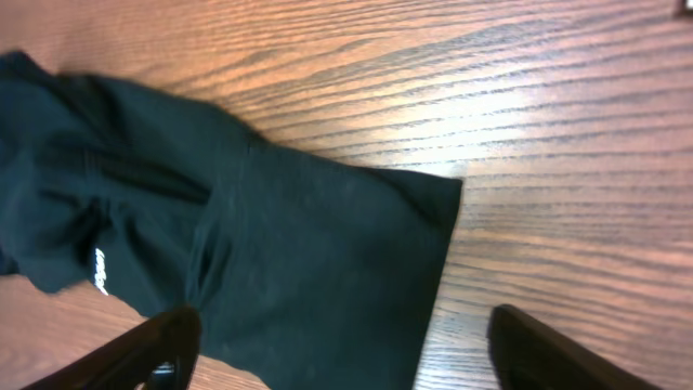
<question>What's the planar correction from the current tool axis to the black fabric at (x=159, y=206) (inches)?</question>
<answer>5.1 in to the left; 1.5 in down</answer>
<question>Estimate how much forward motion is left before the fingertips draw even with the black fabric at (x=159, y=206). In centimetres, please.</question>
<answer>14.7 cm</answer>
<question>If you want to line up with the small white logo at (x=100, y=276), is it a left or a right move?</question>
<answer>left</answer>
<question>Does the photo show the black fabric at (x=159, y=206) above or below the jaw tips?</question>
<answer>above</answer>
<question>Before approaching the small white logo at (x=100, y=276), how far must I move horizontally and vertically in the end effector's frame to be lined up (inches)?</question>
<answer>7.9 in to the left; 4.3 in down</answer>
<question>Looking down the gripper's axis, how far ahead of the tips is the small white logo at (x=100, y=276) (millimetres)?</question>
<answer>158 mm</answer>
